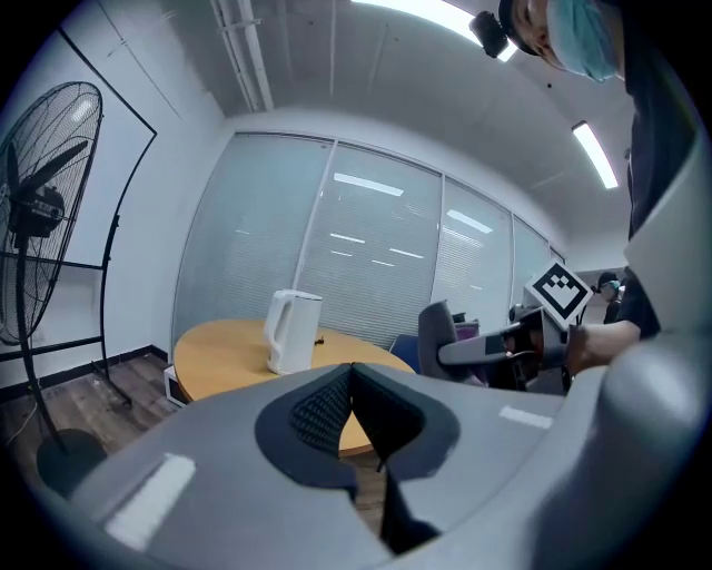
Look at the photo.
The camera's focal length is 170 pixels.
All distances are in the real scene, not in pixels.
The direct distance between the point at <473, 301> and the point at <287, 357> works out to 1634 mm.
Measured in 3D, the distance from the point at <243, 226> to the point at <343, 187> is 874 mm.
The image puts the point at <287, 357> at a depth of 453 mm.
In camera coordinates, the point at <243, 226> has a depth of 1159 mm.
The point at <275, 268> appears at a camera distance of 1187 mm.
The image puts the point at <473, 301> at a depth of 1403 mm.
